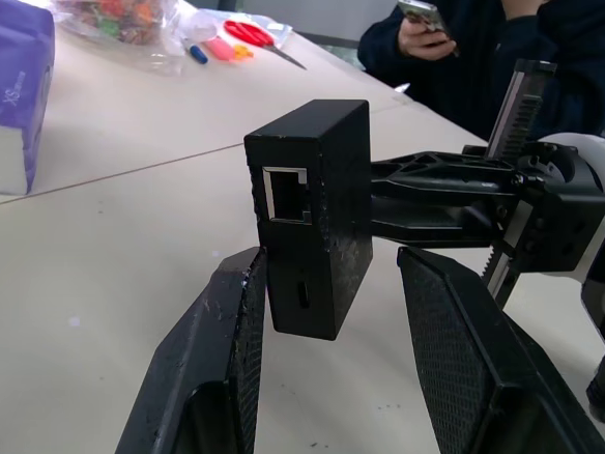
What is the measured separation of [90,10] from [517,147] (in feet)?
1.407

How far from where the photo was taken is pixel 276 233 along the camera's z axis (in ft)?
0.339

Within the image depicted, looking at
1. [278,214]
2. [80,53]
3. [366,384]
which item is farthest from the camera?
[80,53]

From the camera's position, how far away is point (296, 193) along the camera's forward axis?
0.326ft

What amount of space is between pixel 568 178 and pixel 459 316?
0.122 meters

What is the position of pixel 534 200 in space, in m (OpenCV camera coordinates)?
(0.083, -0.009, 0.148)

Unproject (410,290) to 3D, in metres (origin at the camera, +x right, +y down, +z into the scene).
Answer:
(0.025, 0.015, 0.095)

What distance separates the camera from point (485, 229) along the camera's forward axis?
0.519 feet

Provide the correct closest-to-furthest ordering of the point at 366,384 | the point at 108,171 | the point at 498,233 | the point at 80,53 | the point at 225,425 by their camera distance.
the point at 225,425, the point at 498,233, the point at 366,384, the point at 108,171, the point at 80,53

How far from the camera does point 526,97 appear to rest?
0.166 meters

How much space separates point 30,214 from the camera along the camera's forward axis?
0.758 feet

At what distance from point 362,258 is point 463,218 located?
51 millimetres

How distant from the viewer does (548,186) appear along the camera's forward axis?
5.76 inches

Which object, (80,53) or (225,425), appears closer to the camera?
(225,425)

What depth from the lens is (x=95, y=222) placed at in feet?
0.801

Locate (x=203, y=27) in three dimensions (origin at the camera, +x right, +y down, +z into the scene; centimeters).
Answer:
(-12.2, -24.6, 50.1)

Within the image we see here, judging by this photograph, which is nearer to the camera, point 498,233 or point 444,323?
point 444,323

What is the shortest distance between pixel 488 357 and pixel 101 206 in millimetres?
250

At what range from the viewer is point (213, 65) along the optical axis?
1.684ft

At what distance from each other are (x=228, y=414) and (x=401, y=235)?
9.9cm

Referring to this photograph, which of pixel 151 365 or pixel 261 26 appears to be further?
pixel 261 26

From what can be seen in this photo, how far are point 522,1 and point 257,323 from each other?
837 millimetres

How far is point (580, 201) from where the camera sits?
145 mm
